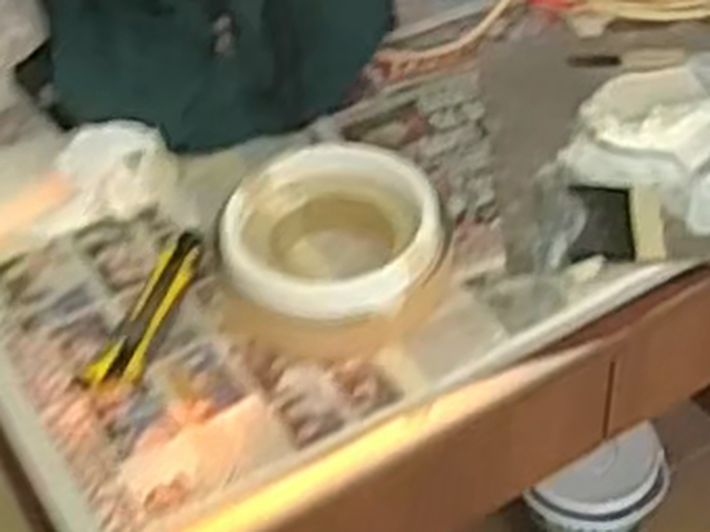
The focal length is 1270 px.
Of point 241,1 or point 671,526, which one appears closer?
point 241,1

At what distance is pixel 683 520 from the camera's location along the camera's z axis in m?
1.700

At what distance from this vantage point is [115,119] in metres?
1.047

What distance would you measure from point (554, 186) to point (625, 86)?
0.138m

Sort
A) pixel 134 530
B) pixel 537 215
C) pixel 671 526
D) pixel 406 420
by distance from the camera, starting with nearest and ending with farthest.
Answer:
pixel 134 530
pixel 406 420
pixel 537 215
pixel 671 526

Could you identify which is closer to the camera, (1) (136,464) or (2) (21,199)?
(1) (136,464)

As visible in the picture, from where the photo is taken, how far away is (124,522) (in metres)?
0.845

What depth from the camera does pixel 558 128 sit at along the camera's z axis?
3.580 feet

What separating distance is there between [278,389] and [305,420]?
1.33 inches

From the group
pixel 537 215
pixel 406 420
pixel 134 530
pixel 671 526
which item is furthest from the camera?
pixel 671 526

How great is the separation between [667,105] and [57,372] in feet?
1.822

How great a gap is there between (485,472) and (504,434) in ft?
0.157

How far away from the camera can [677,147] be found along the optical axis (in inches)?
41.75

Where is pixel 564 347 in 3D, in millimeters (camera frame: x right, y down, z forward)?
(164, 64, 987)

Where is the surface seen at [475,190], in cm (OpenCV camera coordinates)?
(9.8, -6.1, 104.3)

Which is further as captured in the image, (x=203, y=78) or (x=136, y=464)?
(x=203, y=78)

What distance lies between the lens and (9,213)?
1055 millimetres

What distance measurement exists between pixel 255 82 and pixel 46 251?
0.216 metres

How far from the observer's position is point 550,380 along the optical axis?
3.328ft

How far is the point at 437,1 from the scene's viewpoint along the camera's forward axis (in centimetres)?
124.3

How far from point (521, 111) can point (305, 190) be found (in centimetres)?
22.8

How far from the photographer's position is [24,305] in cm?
98.8

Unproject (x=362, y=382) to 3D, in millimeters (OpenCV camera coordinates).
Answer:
(5, 85, 916)
